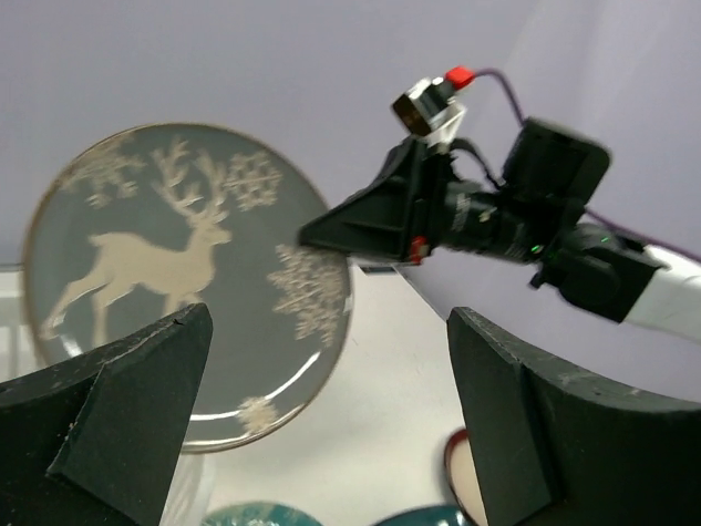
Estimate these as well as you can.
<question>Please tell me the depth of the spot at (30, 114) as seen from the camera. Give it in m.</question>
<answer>0.561 metres</answer>
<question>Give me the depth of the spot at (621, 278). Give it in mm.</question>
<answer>345 millimetres</answer>
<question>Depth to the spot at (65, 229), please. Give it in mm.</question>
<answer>270 millimetres</answer>
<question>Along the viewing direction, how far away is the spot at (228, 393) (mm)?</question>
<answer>300 millimetres</answer>
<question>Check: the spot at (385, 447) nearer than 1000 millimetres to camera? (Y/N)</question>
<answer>Y</answer>
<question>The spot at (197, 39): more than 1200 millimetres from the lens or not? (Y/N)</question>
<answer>N</answer>
